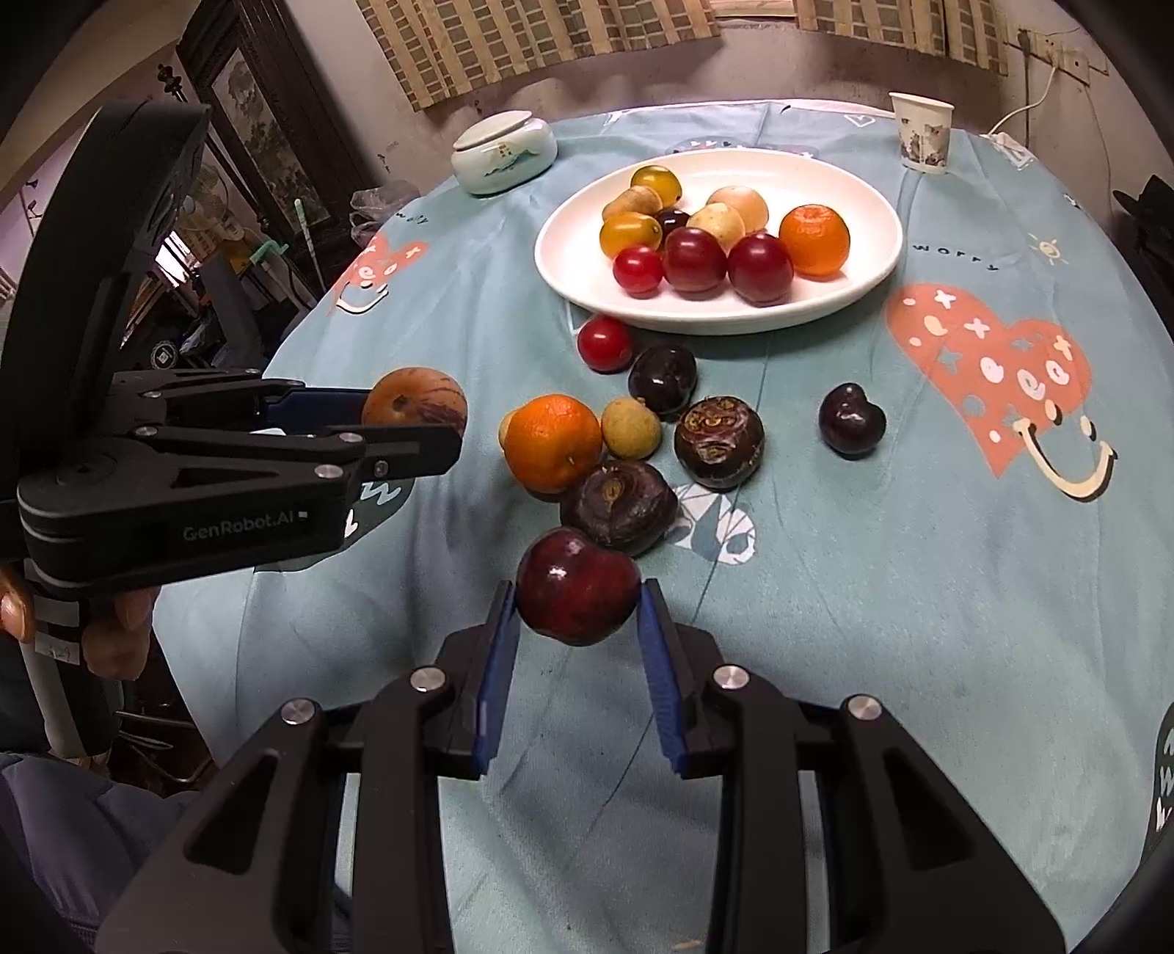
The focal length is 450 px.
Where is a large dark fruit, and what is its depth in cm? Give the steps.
Pixel: (577, 594)
Edges: (519, 562), (627, 617)
Span in pixels = sqrt((627 - 519)^2 + (617 - 562)^2) = 121 px
Physical span ≈ 3.1 cm
Depth = focal length * physical span / span in pixels = 450 * 3.1 / 121 = 11.5 cm
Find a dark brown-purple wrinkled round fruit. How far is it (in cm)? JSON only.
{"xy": [719, 439], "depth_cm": 18.1}
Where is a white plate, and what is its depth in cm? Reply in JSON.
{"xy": [569, 256], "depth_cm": 29.8}
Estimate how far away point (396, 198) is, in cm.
93.6
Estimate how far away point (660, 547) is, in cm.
18.6
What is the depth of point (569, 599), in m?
0.107
